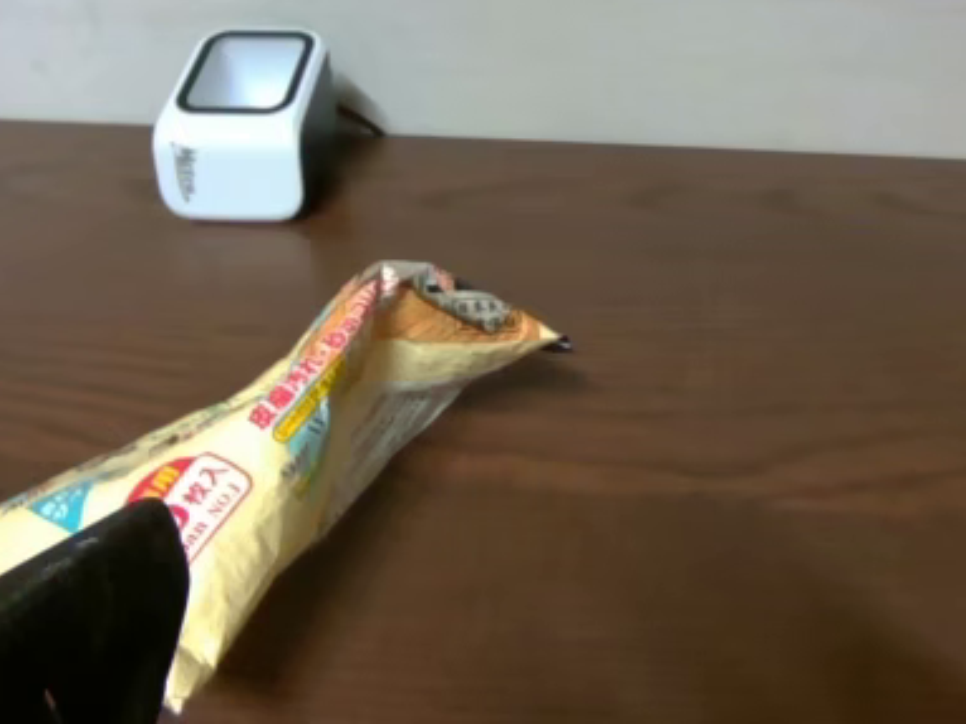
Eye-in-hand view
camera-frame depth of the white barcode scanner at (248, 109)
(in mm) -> 482 mm
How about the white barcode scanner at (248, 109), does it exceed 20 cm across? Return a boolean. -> false
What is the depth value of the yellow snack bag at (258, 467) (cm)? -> 23 cm
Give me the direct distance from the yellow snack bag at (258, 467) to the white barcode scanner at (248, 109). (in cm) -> 31 cm
